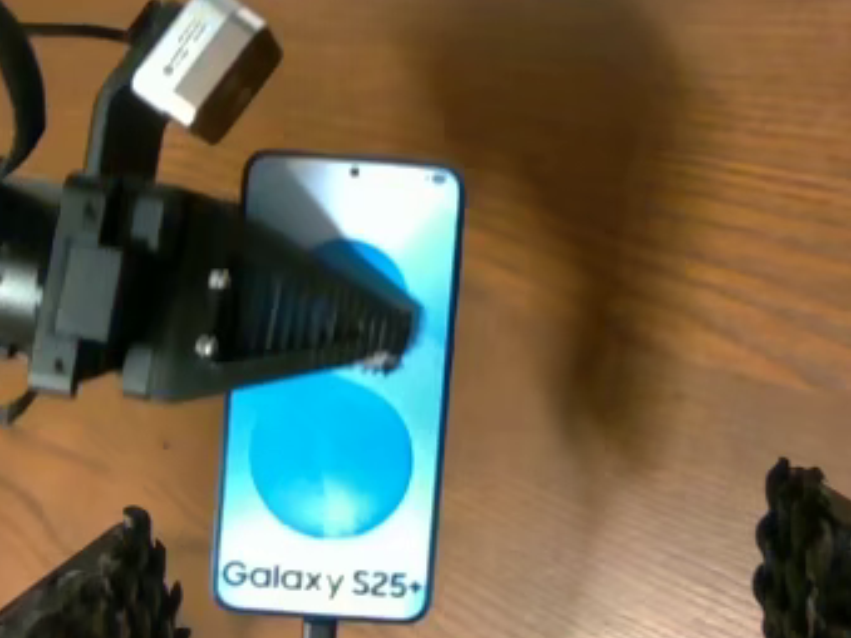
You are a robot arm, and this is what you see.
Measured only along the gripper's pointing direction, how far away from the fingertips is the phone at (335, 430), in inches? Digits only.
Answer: 6.2
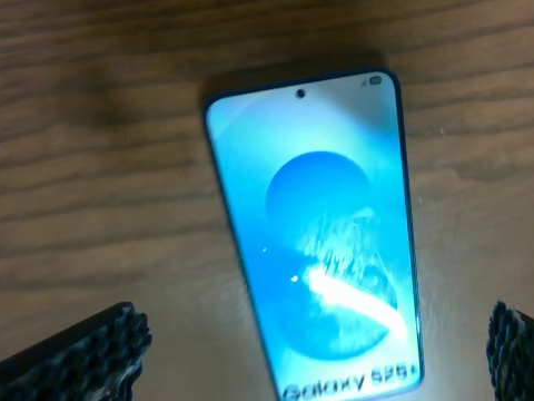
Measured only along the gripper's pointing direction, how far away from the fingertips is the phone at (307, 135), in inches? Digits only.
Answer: 2.5
